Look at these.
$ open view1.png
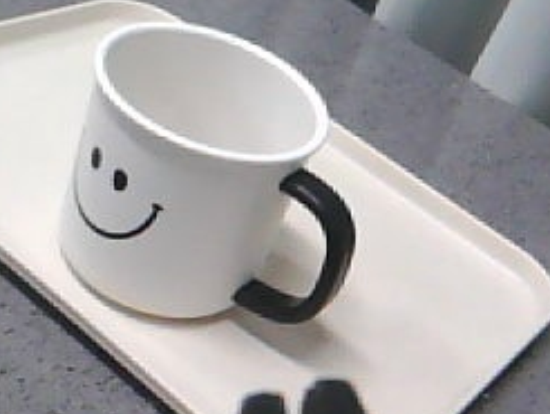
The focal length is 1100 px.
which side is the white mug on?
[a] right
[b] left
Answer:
[b]
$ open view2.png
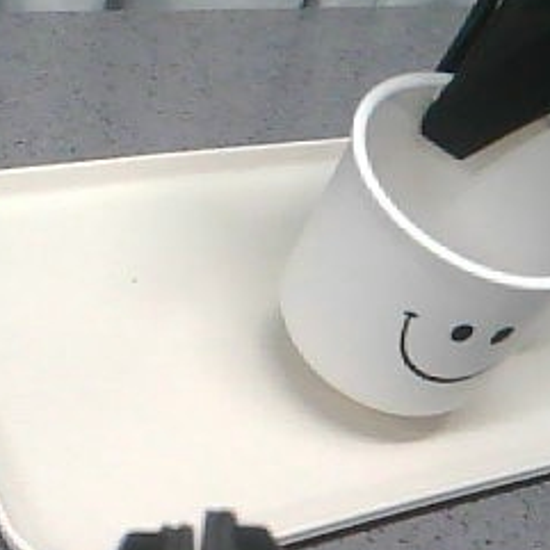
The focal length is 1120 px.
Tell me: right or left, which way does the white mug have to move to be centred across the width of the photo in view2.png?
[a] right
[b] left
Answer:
[b]
